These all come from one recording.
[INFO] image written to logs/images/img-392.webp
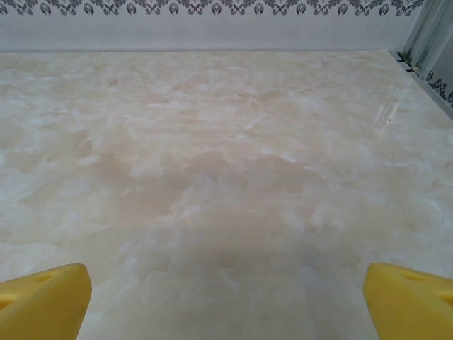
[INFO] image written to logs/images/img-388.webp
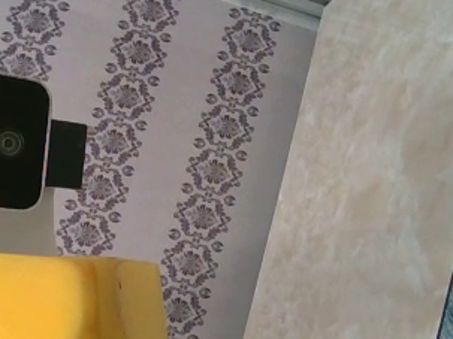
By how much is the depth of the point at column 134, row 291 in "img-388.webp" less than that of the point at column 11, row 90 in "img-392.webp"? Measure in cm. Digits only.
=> 21.6
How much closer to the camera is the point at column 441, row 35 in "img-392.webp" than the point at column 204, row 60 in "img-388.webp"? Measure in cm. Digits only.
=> 38.8
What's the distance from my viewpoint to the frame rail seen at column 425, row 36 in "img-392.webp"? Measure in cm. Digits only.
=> 39.9
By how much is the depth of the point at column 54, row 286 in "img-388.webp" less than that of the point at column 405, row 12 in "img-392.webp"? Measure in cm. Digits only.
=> 30.3
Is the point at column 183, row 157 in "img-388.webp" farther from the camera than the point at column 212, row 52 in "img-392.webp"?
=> Yes.
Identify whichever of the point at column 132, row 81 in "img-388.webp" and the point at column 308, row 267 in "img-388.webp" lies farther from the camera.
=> point at column 132, row 81 in "img-388.webp"
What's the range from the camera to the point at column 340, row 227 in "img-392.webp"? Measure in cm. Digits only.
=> 20.1
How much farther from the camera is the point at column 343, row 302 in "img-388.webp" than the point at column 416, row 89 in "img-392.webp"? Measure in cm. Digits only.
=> 13.0
